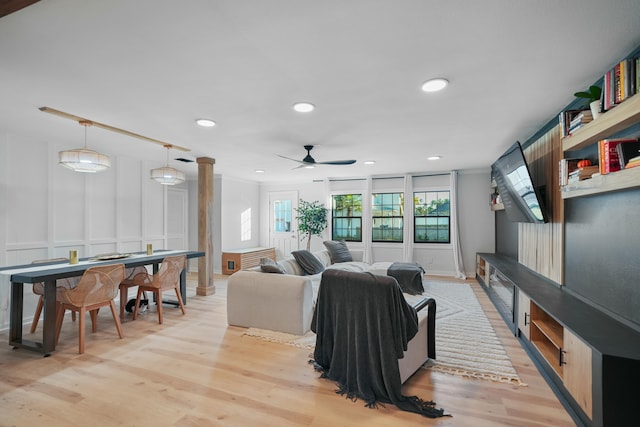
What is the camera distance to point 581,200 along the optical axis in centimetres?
262

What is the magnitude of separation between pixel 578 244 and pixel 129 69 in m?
3.96

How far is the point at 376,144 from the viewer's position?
4.27 m

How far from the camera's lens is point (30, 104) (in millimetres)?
2791

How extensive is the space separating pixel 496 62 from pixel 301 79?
138 cm

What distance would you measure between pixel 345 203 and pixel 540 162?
458 cm

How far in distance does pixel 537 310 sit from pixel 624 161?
1.53 metres

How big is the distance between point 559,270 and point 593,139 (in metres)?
1.41

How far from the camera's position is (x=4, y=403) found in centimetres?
214

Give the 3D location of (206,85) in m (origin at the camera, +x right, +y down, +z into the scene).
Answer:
(-0.91, -1.03, 2.36)

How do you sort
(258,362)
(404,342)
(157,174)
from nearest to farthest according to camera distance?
(404,342)
(258,362)
(157,174)

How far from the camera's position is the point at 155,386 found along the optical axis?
7.70 feet

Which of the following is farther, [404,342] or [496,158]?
[496,158]

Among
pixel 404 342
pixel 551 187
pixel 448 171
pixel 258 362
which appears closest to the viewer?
pixel 404 342

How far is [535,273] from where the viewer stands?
3688 millimetres

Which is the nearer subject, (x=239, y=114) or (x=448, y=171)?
(x=239, y=114)

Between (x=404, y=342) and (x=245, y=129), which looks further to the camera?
(x=245, y=129)

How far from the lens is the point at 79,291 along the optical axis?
2990 millimetres

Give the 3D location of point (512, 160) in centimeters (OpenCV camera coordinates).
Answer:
(218, -60, 333)

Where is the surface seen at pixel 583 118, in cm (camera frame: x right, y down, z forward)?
(205, -74, 228)

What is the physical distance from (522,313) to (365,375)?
1902 millimetres

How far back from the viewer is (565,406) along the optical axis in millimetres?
2037

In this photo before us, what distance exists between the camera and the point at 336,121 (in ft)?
10.6
